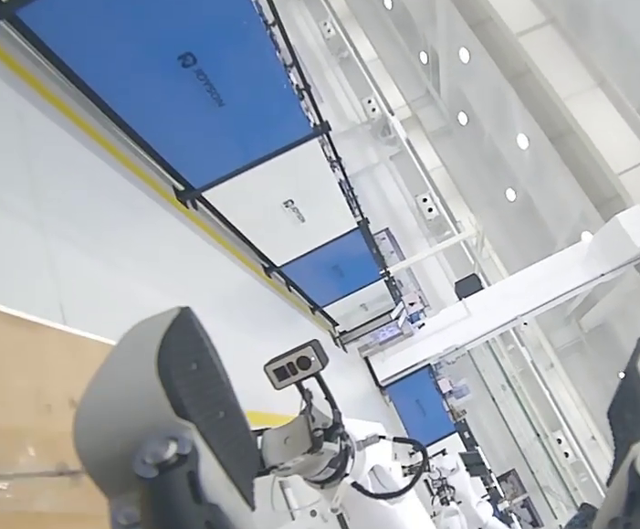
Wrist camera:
How far from the camera would you say pixel (326, 256) is? I need it in feet. Number only.
16.6

Work out how far pixel (519, 429) is from the camera's viewpoint. I need it in feet. Number only.
24.7

Say how far pixel (285, 435) is from pixel (326, 256). I need it in feet. Number only.
15.2

how far pixel (367, 276) from pixel (265, 144)
I need it in feet. Number only.
9.6

Depth of pixel (143, 133) from the viewer? I need it in feet. Number only.
9.8

